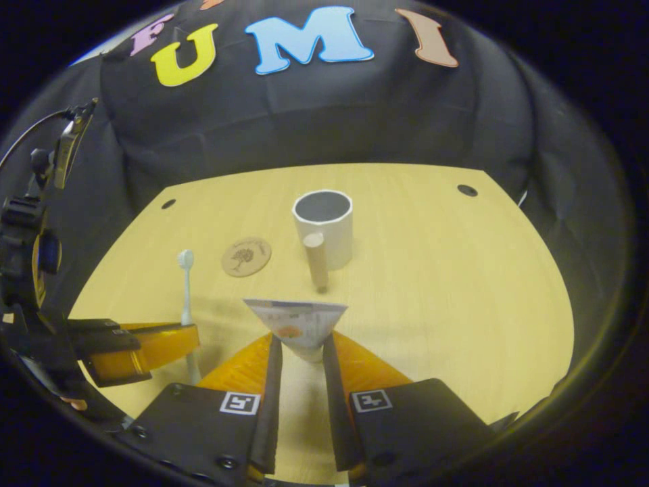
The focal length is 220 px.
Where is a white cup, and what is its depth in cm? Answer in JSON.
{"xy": [322, 210], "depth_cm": 31.8}
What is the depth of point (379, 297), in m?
0.269
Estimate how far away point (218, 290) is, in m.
0.329
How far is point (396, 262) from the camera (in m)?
0.306
